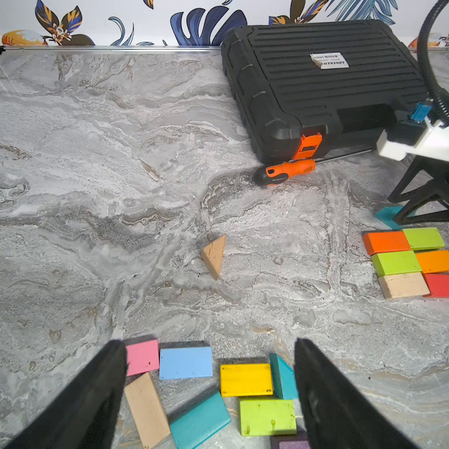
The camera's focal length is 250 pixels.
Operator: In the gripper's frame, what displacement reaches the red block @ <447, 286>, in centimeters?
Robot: 33.4cm to the right; 16.0cm down; 21.0cm forward.
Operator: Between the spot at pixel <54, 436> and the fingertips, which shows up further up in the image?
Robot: The fingertips.
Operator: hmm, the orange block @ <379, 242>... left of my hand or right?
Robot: Right.
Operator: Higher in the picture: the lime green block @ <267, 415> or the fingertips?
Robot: The fingertips.
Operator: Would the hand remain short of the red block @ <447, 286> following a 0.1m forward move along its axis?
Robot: Yes.
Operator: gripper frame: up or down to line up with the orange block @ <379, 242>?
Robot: Down.
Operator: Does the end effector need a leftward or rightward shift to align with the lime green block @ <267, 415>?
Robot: Right.
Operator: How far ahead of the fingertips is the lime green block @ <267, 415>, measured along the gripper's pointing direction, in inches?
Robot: 3.4in.
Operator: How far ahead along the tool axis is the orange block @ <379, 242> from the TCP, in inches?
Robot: 10.0in.
